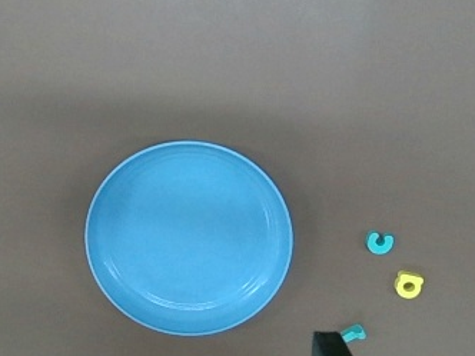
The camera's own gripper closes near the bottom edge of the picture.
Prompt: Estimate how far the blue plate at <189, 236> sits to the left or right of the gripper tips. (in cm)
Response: right: 1.4 cm

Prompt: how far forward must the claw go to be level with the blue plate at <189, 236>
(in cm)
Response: 38.1 cm

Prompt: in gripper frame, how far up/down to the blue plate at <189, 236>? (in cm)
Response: down: 7.2 cm

